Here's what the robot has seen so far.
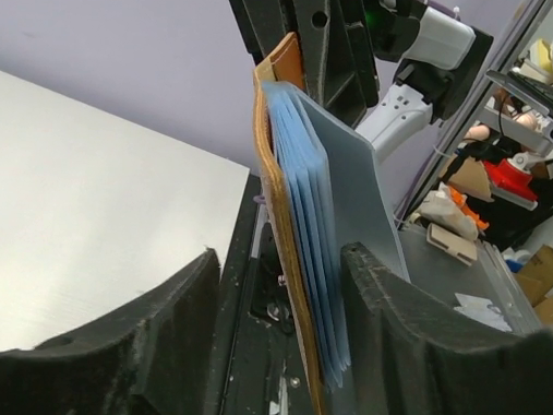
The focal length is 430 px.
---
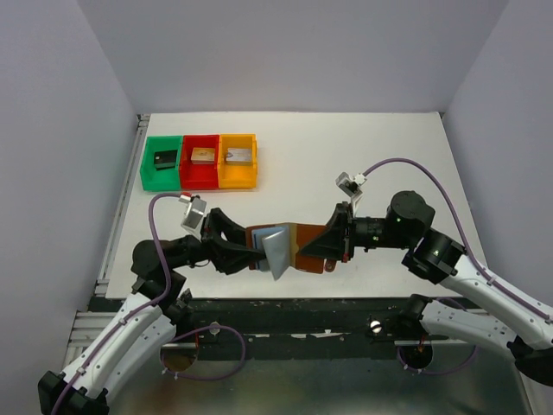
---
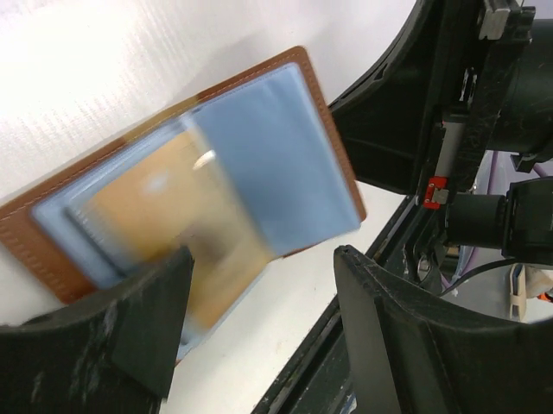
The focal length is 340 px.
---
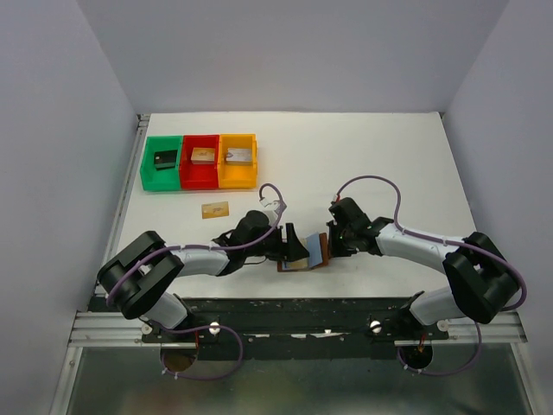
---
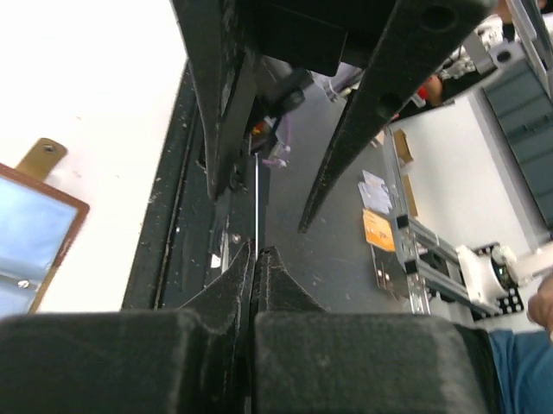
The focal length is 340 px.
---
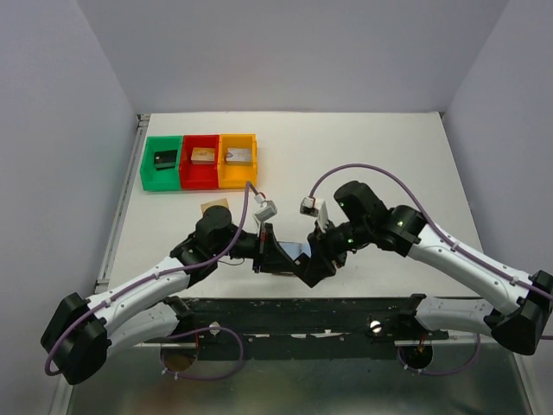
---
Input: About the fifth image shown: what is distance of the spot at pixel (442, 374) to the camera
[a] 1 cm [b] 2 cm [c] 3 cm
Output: [c]
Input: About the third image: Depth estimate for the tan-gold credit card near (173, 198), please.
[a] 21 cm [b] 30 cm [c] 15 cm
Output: [c]
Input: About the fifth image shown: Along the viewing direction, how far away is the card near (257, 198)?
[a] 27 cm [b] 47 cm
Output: [b]
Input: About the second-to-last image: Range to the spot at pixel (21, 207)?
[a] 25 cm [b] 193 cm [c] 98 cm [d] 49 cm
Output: [a]
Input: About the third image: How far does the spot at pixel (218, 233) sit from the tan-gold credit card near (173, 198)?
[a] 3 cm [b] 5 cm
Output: [a]
